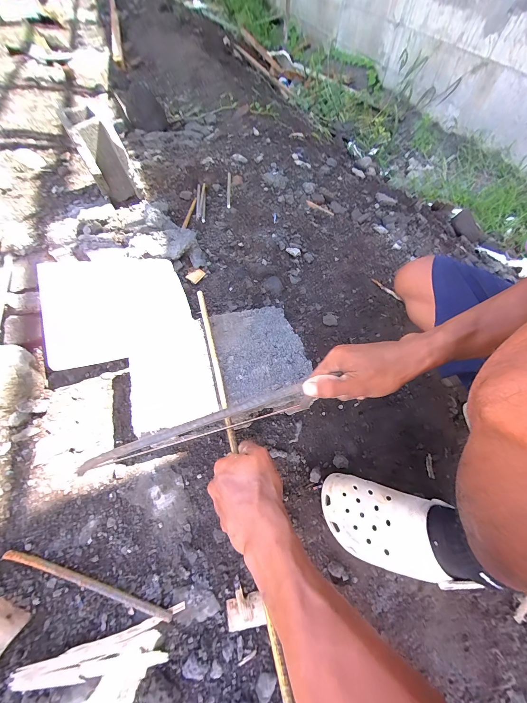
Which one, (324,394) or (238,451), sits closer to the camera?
(324,394)

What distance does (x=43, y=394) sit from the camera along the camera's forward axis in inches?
19.36

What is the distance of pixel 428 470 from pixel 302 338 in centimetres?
36.9

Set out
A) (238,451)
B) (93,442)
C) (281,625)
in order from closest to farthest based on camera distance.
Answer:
(281,625)
(238,451)
(93,442)

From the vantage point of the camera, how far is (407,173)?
6.150 ft

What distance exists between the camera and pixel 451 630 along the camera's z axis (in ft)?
1.254

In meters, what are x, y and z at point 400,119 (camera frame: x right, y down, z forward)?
(1.066, -1.798, 2.074)

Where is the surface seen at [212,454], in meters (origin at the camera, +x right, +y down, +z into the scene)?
(-0.088, 0.179, 0.463)

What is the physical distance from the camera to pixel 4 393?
18.03 inches

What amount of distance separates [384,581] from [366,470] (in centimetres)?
15.4

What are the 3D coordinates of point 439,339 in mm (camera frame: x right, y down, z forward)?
(196, -13, 298)

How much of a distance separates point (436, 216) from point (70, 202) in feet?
5.382

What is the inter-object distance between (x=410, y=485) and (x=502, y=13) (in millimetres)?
2569

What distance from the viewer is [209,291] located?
653mm

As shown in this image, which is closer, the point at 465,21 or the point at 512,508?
the point at 512,508

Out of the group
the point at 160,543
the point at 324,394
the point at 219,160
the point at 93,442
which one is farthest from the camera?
the point at 219,160

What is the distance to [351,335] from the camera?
0.684 metres

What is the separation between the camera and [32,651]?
334 mm

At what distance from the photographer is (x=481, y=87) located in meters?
1.692

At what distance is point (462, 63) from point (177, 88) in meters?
1.830

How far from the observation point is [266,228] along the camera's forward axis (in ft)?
2.675

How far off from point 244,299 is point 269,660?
619 mm

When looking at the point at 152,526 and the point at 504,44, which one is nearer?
the point at 152,526
